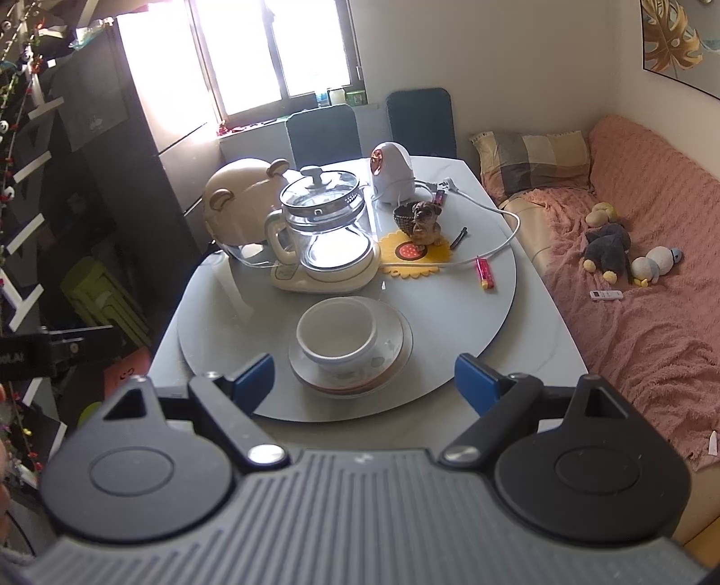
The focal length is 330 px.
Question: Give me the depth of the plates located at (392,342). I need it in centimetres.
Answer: The camera is separated from the plates located at (392,342) by 50.9 cm.

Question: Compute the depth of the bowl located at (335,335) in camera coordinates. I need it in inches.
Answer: The bowl located at (335,335) is at a depth of 20.3 in.

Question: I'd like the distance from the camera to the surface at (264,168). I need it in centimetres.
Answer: The camera sees the surface at (264,168) at a depth of 73.6 cm.

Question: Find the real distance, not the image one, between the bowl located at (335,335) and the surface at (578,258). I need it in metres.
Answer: As the crow flies, the bowl located at (335,335) to the surface at (578,258) is 1.102 m.

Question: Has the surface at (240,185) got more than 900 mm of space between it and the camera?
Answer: nope

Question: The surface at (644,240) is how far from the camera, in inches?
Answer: From where the picture was taken, the surface at (644,240) is about 42.9 in away.

